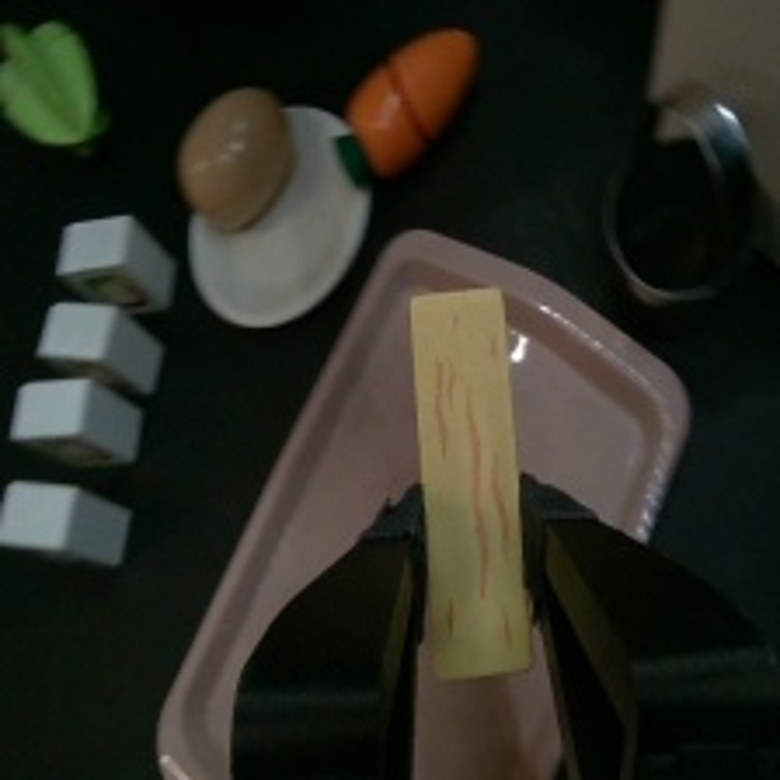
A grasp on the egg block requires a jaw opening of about 0.022 m.
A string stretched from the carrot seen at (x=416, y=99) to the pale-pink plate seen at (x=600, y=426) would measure 0.148 m.
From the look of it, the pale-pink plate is 0.233 m from the camera.
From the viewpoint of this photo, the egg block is 0.129 m away.
